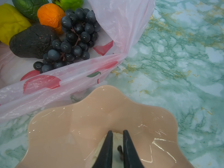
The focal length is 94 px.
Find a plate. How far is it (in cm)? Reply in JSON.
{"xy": [77, 123], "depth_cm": 15.1}
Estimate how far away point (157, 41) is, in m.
0.24
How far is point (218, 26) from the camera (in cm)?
27.5
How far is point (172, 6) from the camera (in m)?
0.28
